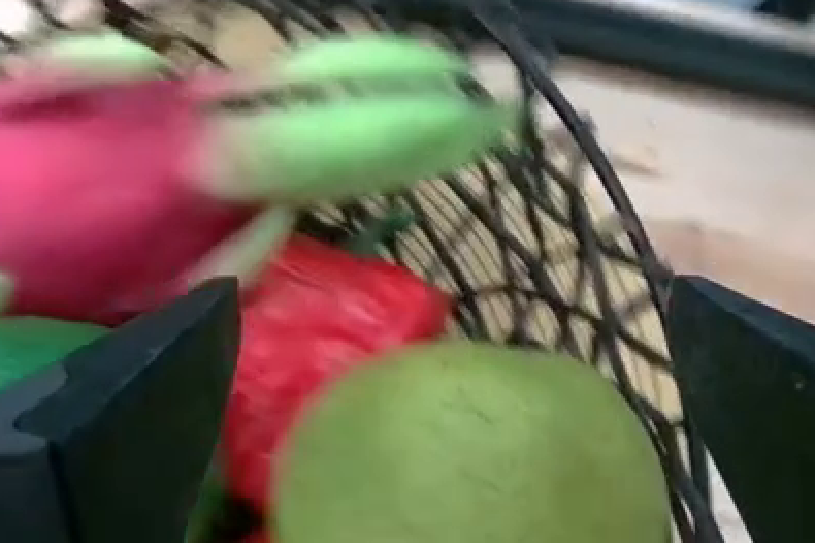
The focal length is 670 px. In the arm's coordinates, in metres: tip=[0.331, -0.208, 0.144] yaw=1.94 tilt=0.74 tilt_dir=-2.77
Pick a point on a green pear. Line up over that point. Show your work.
Green pear: at (469, 459)
Spot straight below the gripper: (438, 340)
Gap right in the image ≈ 0.005 m
Gap up in the image ≈ -0.023 m
Image right, in the arm's axes = (cos(yaw), sin(yaw)) = (cos(1.94), sin(1.94)) = (-0.361, 0.933)
Image up, in the arm's axes = (-sin(yaw), cos(yaw)) = (-0.933, -0.361)
Move = gap right · image right + gap up · image up = 0.005 · (-0.361, 0.933) + (-0.023) · (-0.933, -0.361) = (0.020, 0.013) m
Target = tip + move = (0.331, -0.208) + (0.020, 0.013) = (0.351, -0.195) m
Length of the move = √(0.020² + 0.013²) = 0.024 m
Lined up before the move (within 0.02 m)? 0.024 ≥ 0.02, so no
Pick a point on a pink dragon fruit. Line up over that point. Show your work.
Pink dragon fruit: at (77, 188)
Spot straight below the gripper: (438, 340)
Gap right in the image ≈ -0.082 m
Gap up in the image ≈ 0.034 m
Image right, in the arm's axes = (cos(yaw), sin(yaw)) = (cos(1.94), sin(1.94)) = (-0.361, 0.933)
Image up, in the arm's axes = (-sin(yaw), cos(yaw)) = (-0.933, -0.361)
Move = gap right · image right + gap up · image up = -0.082 · (-0.361, 0.933) + 0.034 · (-0.933, -0.361) = (-0.002, -0.089) m
Target = tip + move = (0.331, -0.208) + (-0.002, -0.089) = (0.329, -0.297) m
Length of the move = √((-0.002)² + (-0.089)²) = 0.089 m
Lined up before the move (within 0.02 m)? 0.089 ≥ 0.02, so no
